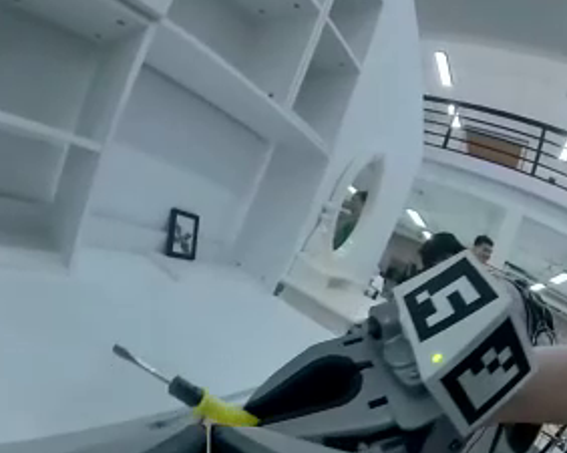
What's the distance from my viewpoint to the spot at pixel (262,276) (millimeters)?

1135

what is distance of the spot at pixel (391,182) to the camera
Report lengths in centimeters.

226.4

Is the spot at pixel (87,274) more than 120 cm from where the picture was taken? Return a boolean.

false

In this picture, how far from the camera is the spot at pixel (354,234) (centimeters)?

210.1

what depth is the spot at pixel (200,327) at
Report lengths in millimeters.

545

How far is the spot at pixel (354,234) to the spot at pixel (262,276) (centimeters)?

112.4

